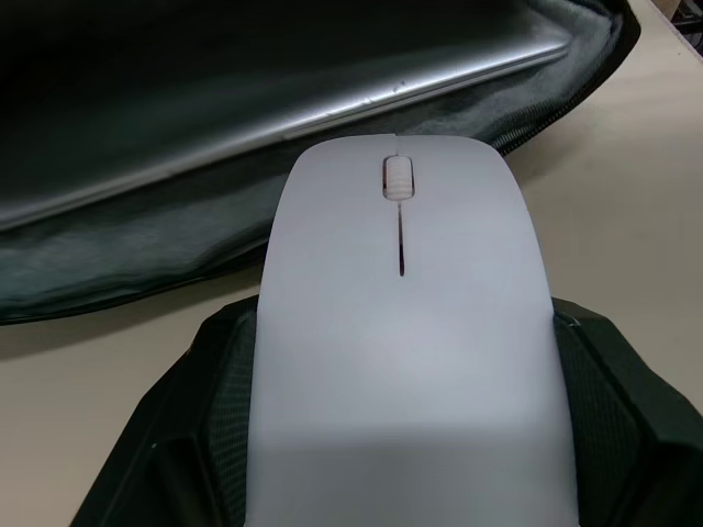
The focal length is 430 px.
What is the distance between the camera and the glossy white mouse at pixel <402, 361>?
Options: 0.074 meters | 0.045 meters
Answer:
0.074 meters
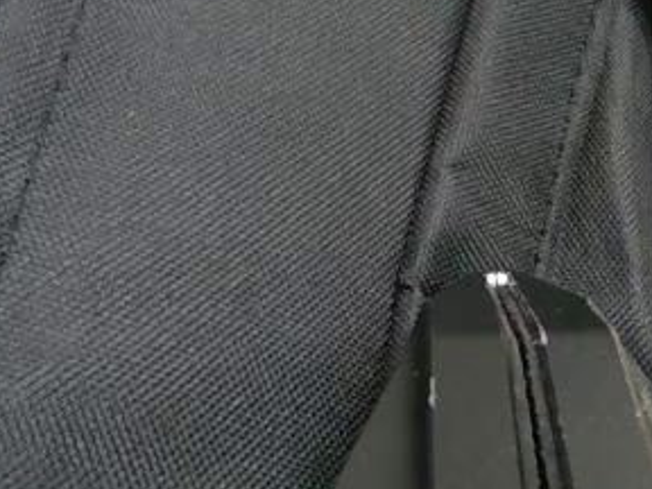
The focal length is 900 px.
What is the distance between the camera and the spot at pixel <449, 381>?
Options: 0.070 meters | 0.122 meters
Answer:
0.070 meters
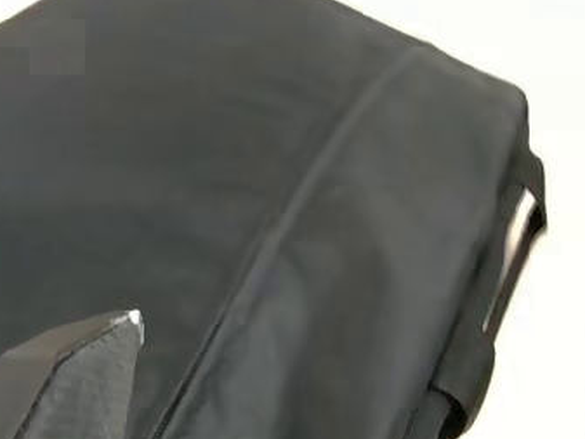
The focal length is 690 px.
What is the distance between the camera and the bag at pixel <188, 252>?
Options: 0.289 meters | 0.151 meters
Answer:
0.289 meters
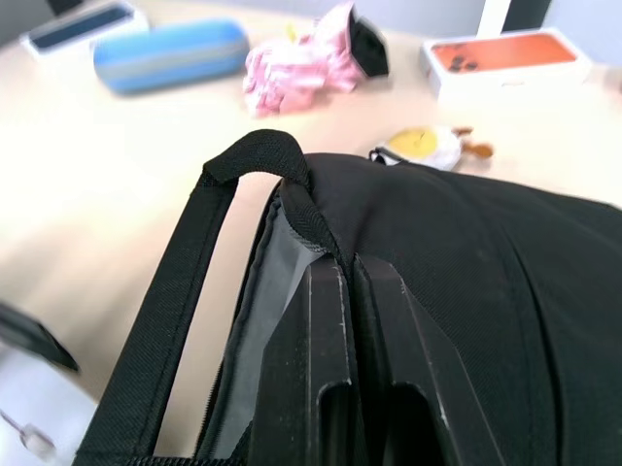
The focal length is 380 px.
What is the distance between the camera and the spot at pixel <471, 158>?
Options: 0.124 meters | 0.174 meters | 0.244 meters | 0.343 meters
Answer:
0.343 meters
